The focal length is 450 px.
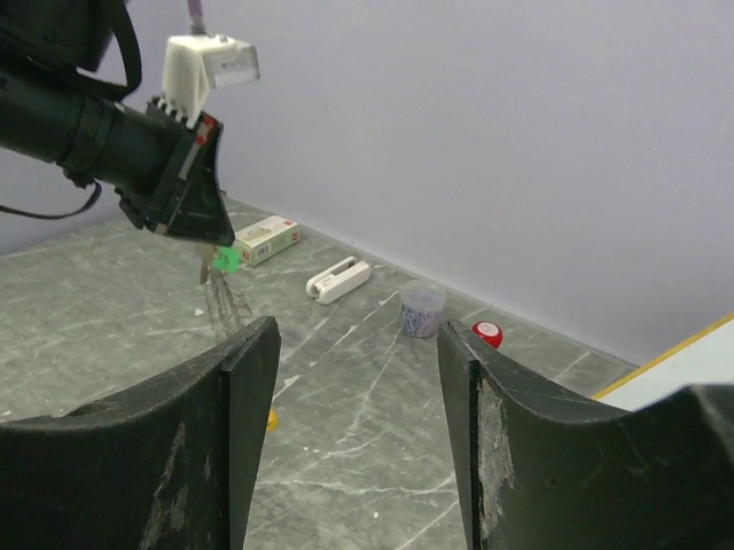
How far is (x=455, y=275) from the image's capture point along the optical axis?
714 mm

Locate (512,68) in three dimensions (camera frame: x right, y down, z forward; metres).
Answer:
(0.165, -0.246, 0.542)

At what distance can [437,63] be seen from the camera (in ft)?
1.937

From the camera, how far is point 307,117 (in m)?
0.743

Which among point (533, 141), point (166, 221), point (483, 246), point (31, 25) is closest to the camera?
point (31, 25)

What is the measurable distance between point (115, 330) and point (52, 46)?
1.307ft

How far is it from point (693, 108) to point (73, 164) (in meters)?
0.558

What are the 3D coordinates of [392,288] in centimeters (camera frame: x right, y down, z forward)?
(2.6, 2.5, 68.8)

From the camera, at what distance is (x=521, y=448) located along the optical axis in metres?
0.065

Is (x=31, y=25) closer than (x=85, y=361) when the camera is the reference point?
Yes

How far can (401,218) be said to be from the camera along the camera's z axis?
72.6cm

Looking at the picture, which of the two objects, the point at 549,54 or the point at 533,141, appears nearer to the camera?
the point at 549,54

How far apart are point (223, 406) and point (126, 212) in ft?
1.014

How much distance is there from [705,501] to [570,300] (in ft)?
2.110

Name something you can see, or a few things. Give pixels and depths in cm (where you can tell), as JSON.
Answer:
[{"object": "keyring", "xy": [229, 300]}, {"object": "green key", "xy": [224, 259], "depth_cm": 42.8}]

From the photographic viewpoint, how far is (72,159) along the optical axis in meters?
0.284

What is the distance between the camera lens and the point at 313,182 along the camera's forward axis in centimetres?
79.6

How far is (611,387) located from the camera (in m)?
0.484
